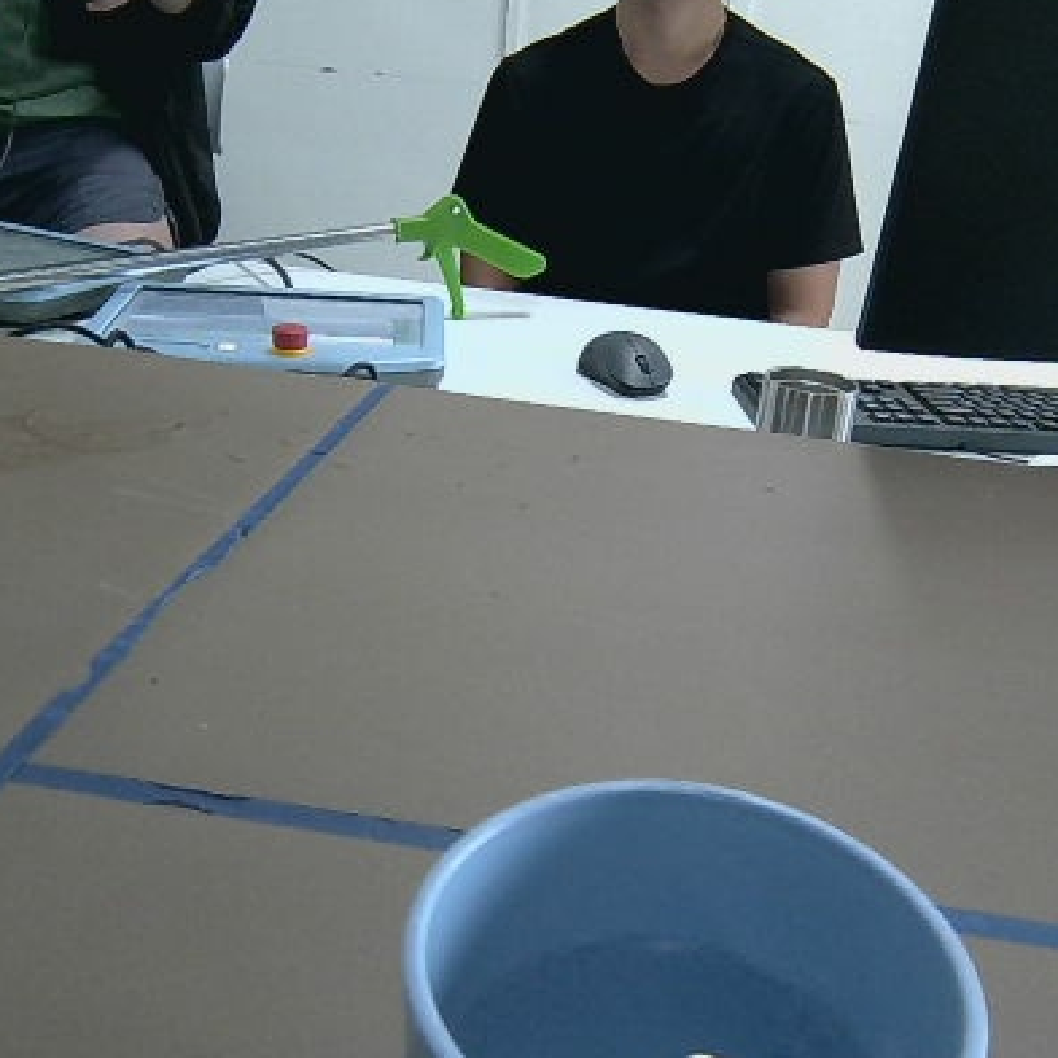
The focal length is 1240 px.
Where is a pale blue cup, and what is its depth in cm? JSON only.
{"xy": [685, 1000], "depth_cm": 21.0}
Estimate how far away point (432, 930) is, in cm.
17.3
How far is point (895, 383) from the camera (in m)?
1.132
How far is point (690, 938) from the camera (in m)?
0.209
